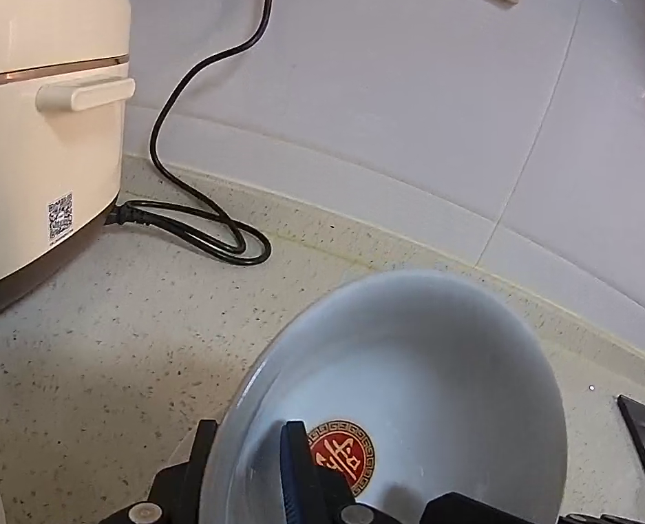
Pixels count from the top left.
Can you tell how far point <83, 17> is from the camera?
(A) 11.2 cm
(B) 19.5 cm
B

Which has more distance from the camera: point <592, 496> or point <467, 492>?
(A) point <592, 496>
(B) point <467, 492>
A

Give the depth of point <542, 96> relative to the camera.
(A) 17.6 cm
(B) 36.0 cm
B

